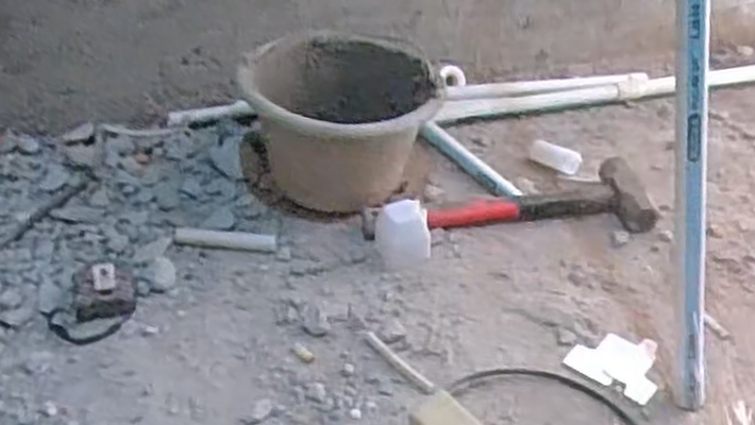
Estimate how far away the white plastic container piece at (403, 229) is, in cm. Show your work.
Opposite edges: (402, 199), (402, 267)
Actual span ≈ 8.0 cm
Span in pixels = 267 − 199 = 68 px
Focal length ≈ 810 px
Depth = focal length × actual span ÷ span in pixels = 810 × 8.0 ÷ 68 = 95.3 cm
